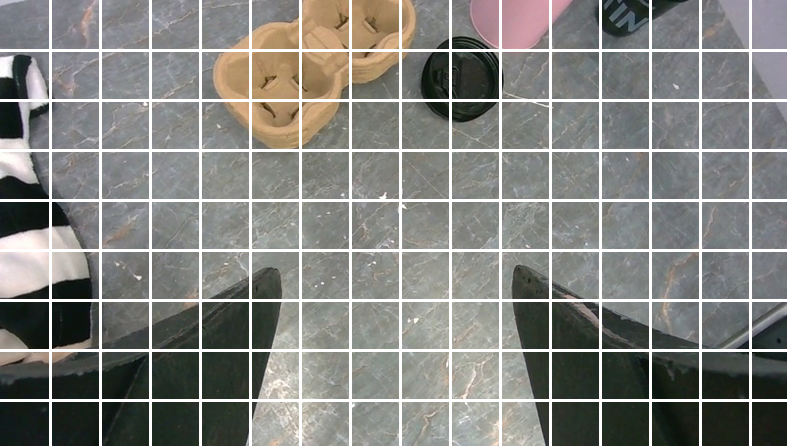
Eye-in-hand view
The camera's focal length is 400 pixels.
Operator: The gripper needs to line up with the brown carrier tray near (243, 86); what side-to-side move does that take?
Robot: 15.4 centimeters left
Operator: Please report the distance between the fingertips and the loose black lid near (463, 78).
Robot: About 38.0 centimeters
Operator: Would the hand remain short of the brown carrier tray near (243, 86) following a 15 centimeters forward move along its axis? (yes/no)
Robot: Yes
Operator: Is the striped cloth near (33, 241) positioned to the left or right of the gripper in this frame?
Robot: Left
